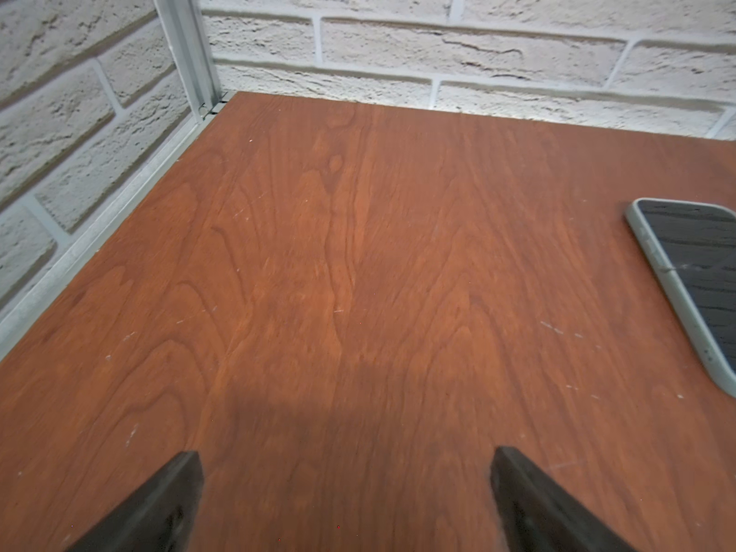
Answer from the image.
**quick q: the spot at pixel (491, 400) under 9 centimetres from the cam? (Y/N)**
N

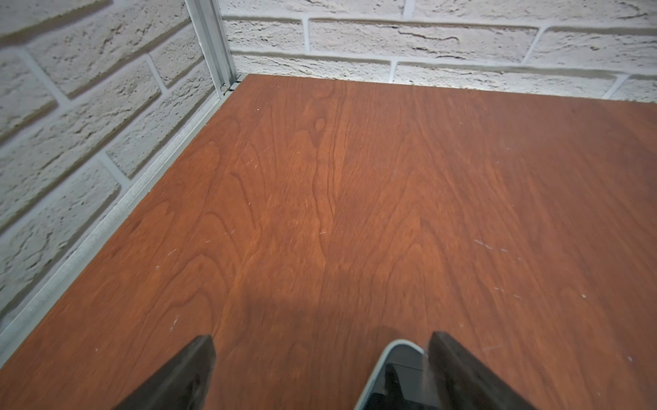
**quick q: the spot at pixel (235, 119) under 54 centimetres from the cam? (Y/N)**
Y

